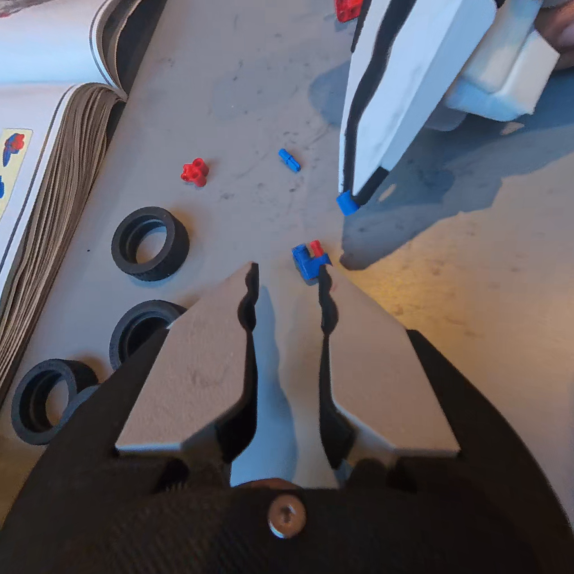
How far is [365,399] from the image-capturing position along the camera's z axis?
72mm

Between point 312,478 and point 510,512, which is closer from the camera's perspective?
point 510,512

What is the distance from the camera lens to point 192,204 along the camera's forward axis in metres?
0.20

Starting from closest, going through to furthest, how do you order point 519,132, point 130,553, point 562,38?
point 130,553, point 562,38, point 519,132

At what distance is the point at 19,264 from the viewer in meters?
0.19

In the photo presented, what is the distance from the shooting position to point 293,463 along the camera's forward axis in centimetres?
13.7

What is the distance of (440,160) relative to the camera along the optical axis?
0.541 feet

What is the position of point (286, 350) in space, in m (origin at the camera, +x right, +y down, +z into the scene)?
(-0.001, 0.032, 0.154)

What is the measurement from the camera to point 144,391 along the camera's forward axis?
0.07 meters

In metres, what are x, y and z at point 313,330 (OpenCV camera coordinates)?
(0.013, 0.022, 0.154)

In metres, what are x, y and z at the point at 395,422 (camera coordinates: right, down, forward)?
(0.023, 0.029, 0.067)

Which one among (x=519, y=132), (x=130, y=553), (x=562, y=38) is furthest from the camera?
(x=519, y=132)

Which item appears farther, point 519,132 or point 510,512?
point 519,132

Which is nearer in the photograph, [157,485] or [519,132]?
[157,485]

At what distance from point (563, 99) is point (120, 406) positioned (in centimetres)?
22.9

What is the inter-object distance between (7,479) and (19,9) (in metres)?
0.33

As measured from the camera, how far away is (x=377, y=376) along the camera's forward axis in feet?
0.26

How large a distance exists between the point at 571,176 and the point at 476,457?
0.15 meters

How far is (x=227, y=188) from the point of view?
194 mm

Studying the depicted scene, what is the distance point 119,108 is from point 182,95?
0.176ft

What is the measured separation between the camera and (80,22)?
0.719 ft

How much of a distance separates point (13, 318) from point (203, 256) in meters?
0.12
